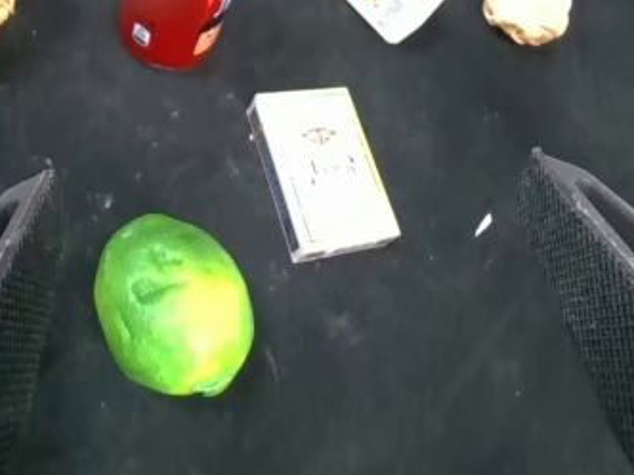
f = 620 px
Estimate depth: the spot at pixel 207,166. Use centimeters. Just the number.
33.6

Estimate depth: the spot at pixel 100,369. Use centimeters. Just the number.
27.6

Estimate depth: the spot at pixel 526,401. Use centimeters. Just the number.
37.1

Estimate depth: the spot at pixel 308,302. Use centimeters. Just the number.
33.4

Estimate depth: the spot at pixel 180,426. Use centimeters. Just the number.
28.4

Estimate depth: the spot at pixel 268,126. Use centimeters. Just the number.
34.3

